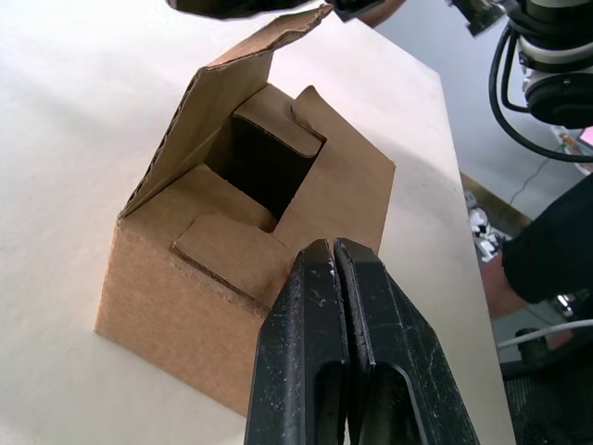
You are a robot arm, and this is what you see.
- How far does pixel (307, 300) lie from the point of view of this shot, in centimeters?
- 6.6 centimeters
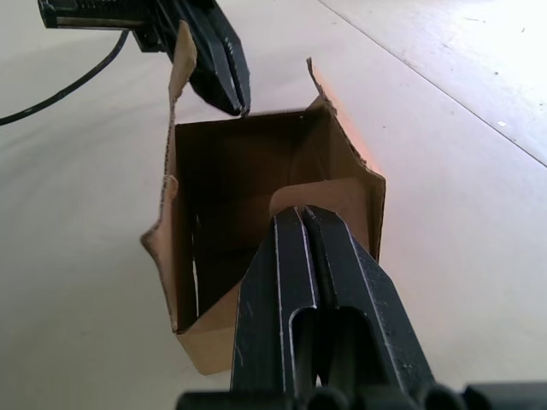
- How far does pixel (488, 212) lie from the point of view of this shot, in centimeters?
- 20.6 centimeters
